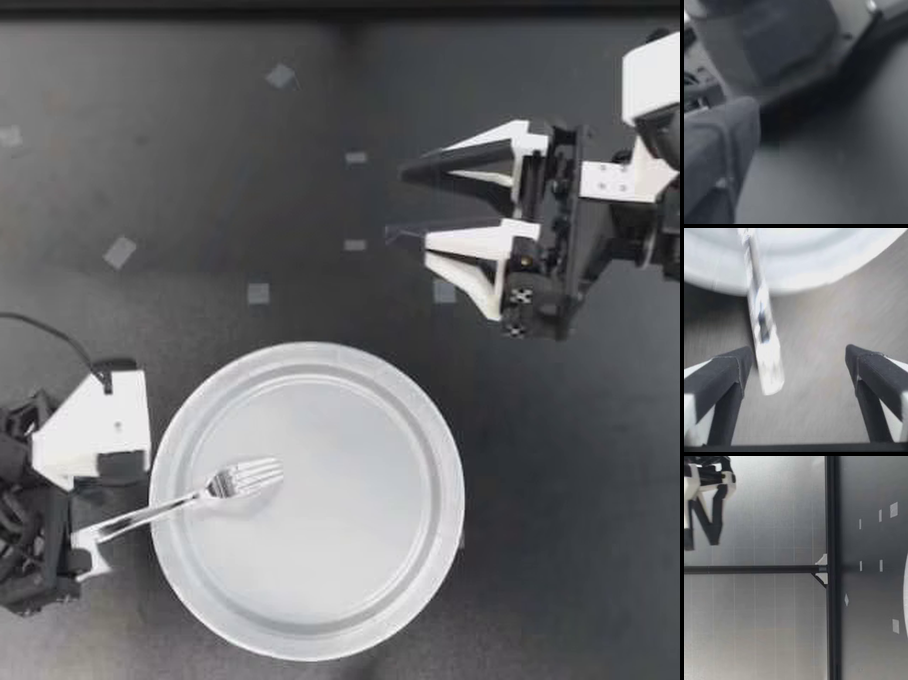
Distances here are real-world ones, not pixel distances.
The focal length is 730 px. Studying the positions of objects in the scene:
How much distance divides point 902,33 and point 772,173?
6.73 inches

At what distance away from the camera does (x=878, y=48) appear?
0.618 metres

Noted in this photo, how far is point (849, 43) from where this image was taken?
23.92 inches

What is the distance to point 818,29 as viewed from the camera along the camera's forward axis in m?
0.612

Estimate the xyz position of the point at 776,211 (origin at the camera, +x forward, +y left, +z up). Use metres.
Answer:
(0.518, 0.014, -0.071)

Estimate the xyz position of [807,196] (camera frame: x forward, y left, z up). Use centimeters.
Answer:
(51.6, -0.8, -6.0)

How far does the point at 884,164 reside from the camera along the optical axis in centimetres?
50.4

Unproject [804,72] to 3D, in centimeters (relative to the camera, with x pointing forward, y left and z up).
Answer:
(60.8, -0.8, 3.3)

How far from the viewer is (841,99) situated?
1.920ft

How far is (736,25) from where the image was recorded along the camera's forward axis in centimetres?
59.5

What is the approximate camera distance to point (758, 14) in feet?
1.932

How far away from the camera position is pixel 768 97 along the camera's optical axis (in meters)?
0.610

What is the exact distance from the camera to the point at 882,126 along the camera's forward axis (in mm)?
536

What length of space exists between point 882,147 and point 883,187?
4.0cm
